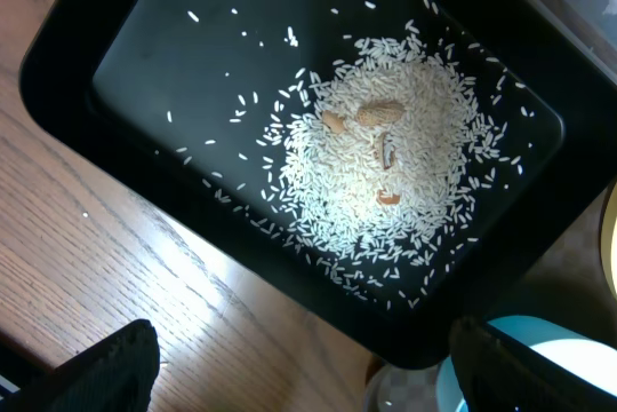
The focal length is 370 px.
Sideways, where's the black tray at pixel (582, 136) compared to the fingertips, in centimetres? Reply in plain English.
Close to 16.4 cm right.

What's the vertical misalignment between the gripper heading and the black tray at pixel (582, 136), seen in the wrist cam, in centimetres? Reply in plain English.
Looks like 1.4 cm up.

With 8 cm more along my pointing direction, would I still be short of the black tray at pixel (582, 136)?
Yes.

